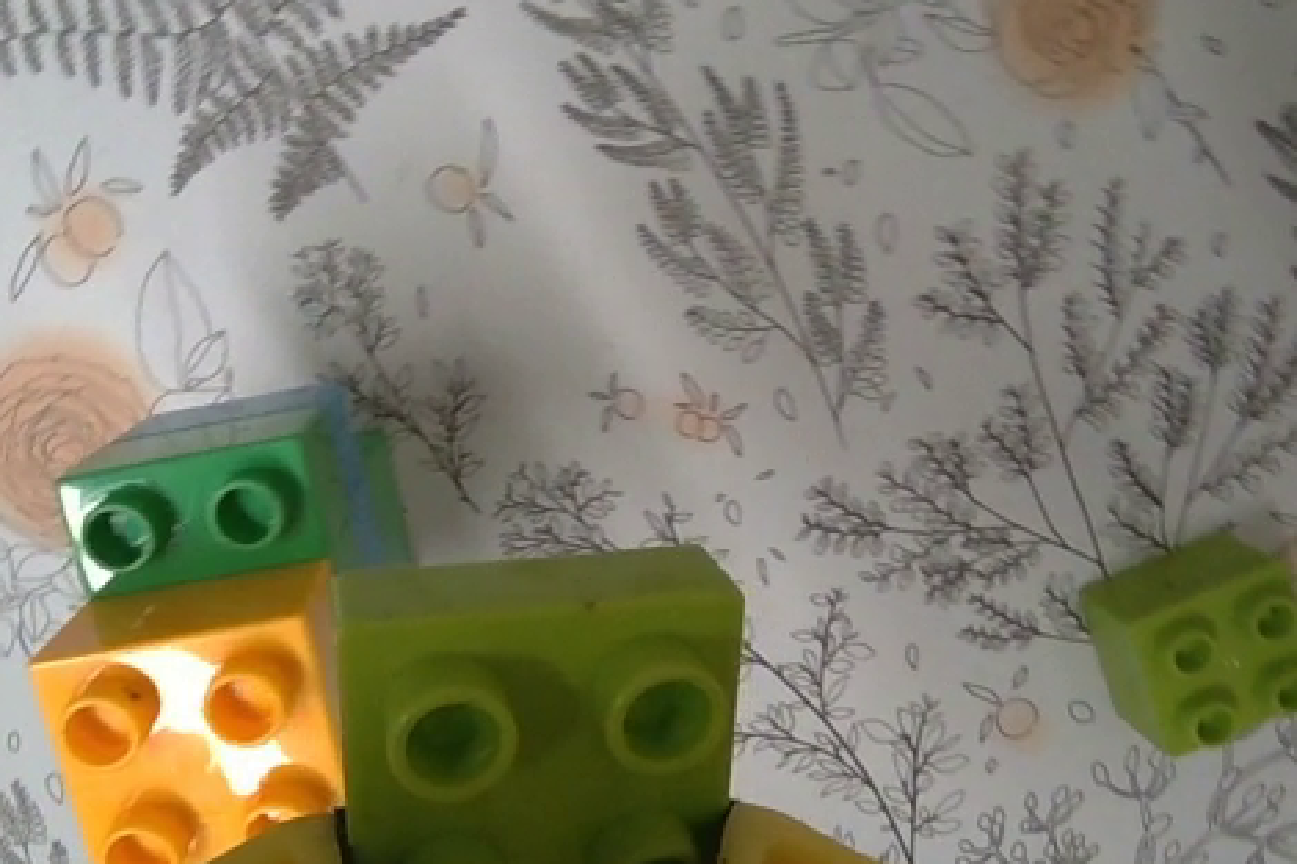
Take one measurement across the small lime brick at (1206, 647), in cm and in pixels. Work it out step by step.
Actual size: about 3.7 cm
Opposite edges: (1172, 550), (1238, 738)
Apparent size = sqrt((1238 - 1172)^2 + (738 - 550)^2) = 199 px
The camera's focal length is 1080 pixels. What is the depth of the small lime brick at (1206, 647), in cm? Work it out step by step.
Distance = focal length * actual size / apparent size = 1080 * 3.7 / 199 = 20.1 cm
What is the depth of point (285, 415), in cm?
14.8
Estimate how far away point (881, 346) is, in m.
0.21
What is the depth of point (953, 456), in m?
0.21
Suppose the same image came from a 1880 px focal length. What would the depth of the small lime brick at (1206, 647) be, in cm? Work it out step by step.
Distance = focal length * actual size / apparent size = 1880 * 3.7 / 199 = 35.0 cm
